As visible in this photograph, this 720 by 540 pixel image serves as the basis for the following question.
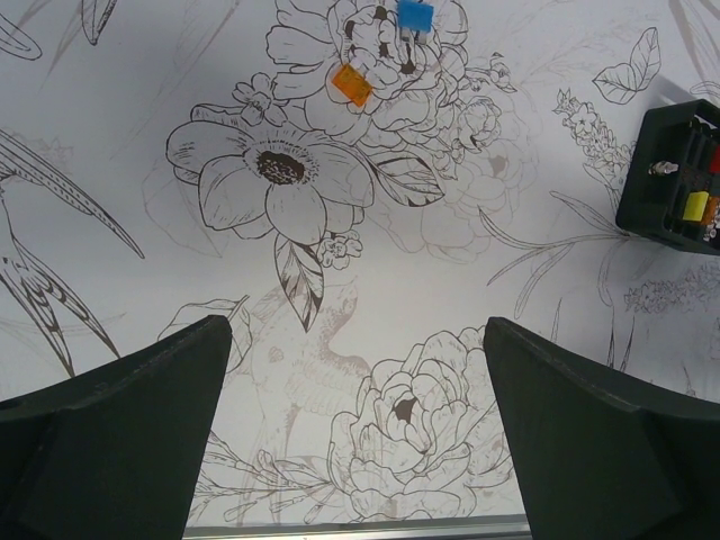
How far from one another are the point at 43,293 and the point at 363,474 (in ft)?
0.618

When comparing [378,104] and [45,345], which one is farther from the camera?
[378,104]

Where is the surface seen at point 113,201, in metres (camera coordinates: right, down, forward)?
(-0.105, -0.030, 0.186)

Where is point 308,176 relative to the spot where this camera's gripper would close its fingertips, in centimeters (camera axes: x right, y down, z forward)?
(-1.9, -6.5, 6.7)

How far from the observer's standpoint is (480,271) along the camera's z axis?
10.48 inches

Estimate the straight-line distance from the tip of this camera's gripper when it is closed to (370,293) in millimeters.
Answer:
91

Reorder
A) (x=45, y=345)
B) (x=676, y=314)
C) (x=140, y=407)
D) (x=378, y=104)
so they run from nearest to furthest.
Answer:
1. (x=140, y=407)
2. (x=45, y=345)
3. (x=378, y=104)
4. (x=676, y=314)

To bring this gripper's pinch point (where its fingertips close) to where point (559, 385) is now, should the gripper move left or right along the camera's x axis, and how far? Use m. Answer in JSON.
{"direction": "right", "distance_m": 0.049}

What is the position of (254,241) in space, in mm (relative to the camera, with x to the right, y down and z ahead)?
(-51, -15, 212)

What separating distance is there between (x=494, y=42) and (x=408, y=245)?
12.4cm

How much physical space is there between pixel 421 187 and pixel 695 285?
268 mm

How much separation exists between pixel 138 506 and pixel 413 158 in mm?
198

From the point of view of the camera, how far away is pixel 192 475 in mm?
119

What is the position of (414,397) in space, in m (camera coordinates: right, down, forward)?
(0.032, 0.075, 0.262)

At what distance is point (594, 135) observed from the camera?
11.23 inches

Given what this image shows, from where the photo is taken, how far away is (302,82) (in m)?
0.209

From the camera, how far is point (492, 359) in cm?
14.1

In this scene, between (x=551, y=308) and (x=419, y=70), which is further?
(x=551, y=308)

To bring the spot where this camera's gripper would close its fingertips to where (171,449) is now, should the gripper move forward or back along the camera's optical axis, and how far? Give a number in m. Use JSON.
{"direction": "back", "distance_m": 0.044}

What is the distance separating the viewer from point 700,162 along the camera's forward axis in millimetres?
293

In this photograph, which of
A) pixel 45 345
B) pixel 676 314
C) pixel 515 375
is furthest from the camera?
pixel 676 314

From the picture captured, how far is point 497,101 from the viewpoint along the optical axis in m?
0.253

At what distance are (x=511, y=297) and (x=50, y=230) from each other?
0.247 m

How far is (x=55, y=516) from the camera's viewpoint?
0.229 ft

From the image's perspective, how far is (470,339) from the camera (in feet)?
0.889

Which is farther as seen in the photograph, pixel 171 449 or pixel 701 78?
pixel 701 78

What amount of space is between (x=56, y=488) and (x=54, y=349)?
0.477ft
